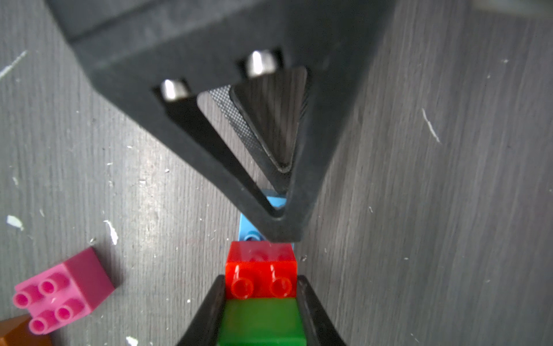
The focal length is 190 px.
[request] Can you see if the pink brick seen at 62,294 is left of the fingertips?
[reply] Yes
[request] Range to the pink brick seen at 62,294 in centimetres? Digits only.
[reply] 10.8
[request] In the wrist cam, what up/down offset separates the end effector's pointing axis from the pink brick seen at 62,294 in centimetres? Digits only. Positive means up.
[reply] -1.7
